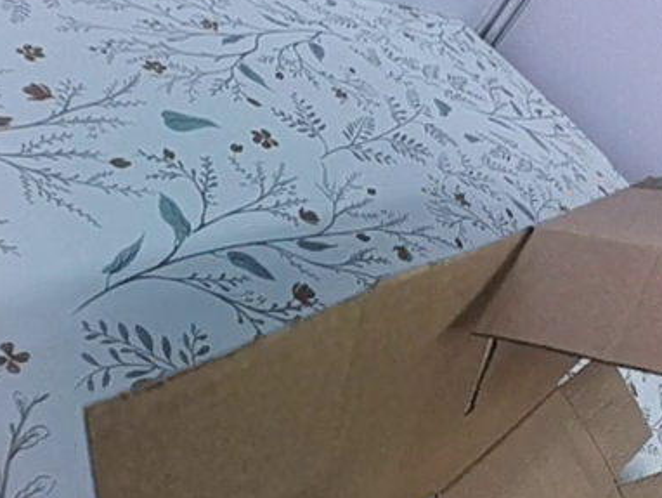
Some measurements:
Point (25, 472) vs point (598, 11), which is nearer the lens?

point (25, 472)

Checking: how far is point (116, 275) from my camera right now (m)? Digits only.

0.219

Relative to point (40, 488), how far back does point (70, 353) sit (m)? Digits only.

0.036

What's the distance from my viewpoint to point (513, 11) (m)? Digits only.

0.761

In this photo, does point (179, 99) lie less than 0.7 m from the point the shot was taken from? Answer yes or no.

yes

If I drew a straight line from point (179, 99) to point (513, 11), how long would it be (m)? Digits only.

0.612

